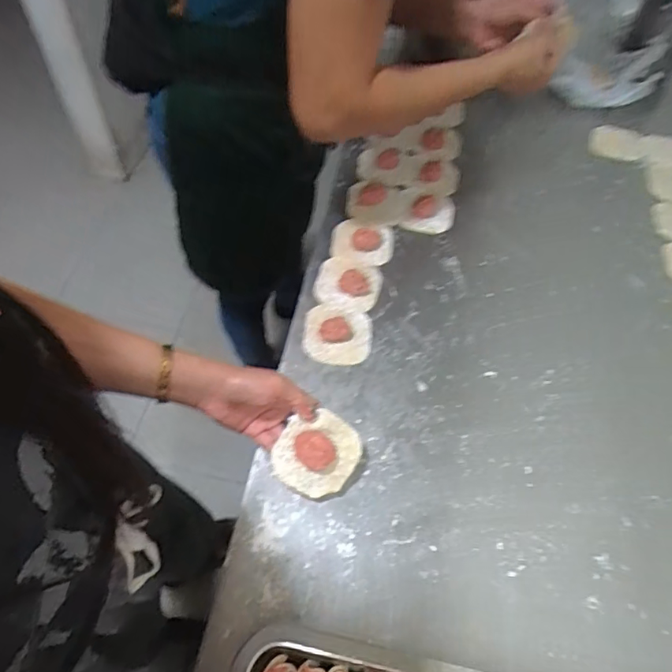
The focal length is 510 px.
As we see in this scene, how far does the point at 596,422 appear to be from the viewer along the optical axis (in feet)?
1.877

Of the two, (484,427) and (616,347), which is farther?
(616,347)

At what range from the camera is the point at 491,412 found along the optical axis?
1.888 feet

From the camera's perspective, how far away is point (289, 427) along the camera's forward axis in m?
0.516

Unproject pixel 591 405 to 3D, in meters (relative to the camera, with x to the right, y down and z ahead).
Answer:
(0.292, 0.079, 0.584)

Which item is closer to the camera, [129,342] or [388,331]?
[129,342]

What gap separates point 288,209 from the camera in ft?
2.871

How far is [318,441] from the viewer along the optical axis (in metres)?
0.498

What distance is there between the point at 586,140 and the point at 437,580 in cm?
69.4

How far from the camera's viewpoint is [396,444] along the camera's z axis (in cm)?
55.3

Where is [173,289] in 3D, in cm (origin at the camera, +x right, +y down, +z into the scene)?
(-67.0, -19.3, 210.8)

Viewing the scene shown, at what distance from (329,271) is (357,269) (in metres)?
0.040

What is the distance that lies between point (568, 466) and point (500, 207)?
373mm

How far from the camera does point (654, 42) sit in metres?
0.812

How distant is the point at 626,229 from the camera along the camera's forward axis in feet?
2.461

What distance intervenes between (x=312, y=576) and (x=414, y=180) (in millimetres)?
555

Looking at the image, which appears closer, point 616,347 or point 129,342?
point 129,342

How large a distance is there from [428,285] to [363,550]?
13.28 inches

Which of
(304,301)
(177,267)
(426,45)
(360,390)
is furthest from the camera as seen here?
(177,267)

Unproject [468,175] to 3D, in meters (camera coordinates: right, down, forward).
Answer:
(0.196, -0.236, 0.754)

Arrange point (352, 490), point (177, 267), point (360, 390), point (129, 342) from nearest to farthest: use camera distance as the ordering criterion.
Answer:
point (129, 342), point (352, 490), point (360, 390), point (177, 267)

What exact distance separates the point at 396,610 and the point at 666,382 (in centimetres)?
41.5

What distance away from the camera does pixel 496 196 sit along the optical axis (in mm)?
742
